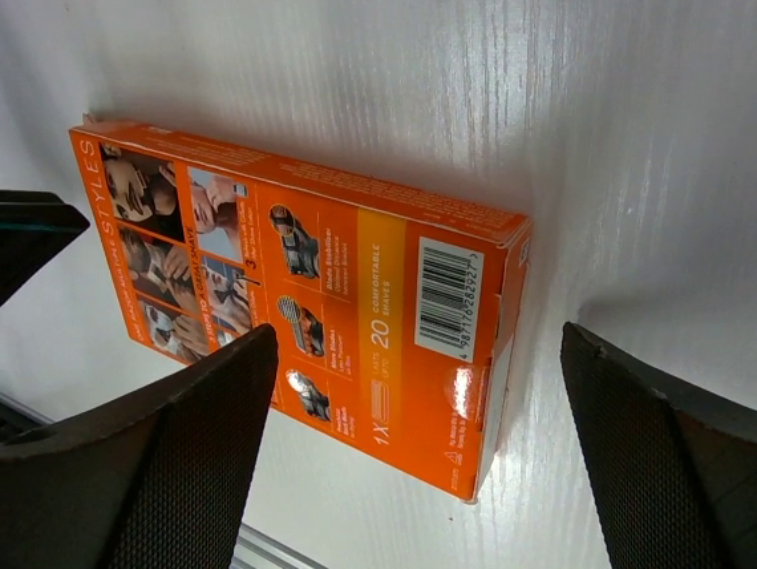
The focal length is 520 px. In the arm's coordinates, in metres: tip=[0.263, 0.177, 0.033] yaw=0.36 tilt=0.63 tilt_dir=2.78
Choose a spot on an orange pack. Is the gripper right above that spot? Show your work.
Orange pack: at (385, 283)
Going straight down, the gripper lands at: (418, 335)
Offset right in the image: about -0.011 m
Offset up in the image: about 0.015 m
Image right, in the arm's axes = (cos(yaw), sin(yaw)) = (cos(0.36), sin(0.36)) = (0.936, 0.352)
Image up, in the arm's axes = (-sin(yaw), cos(yaw)) = (-0.352, 0.936)
Move = offset right * image right + offset up * image up = -0.011 * (0.936, 0.352) + 0.015 * (-0.352, 0.936) = (-0.016, 0.010) m
Target = tip + move = (0.263, 0.177) + (-0.016, 0.010) = (0.247, 0.187) m
Length of the move = sqrt((-0.016)^2 + 0.010^2) = 0.019 m
Lined up (within 0.02 m)? 0.019 < 0.02, so yes
